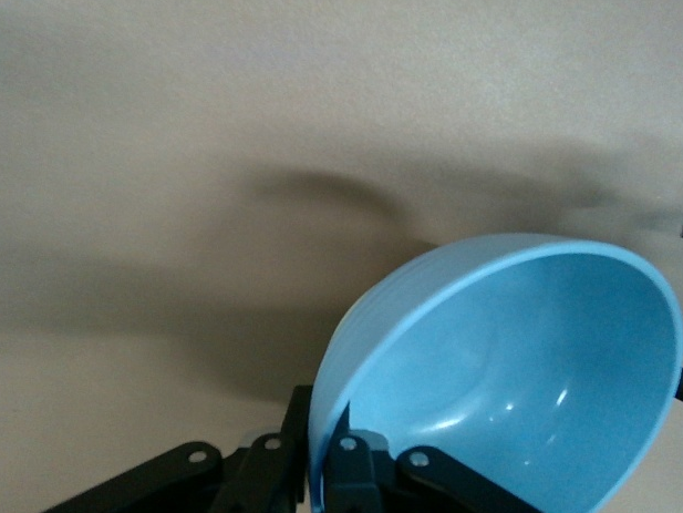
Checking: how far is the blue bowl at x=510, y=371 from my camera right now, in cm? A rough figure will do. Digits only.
19
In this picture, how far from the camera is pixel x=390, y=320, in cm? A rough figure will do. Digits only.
12
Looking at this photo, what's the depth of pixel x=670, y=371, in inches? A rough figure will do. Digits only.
6
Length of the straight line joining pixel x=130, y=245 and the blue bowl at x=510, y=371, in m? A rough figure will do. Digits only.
0.18
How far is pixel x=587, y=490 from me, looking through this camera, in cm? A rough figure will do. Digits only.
16
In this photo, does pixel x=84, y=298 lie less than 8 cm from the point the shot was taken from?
nope
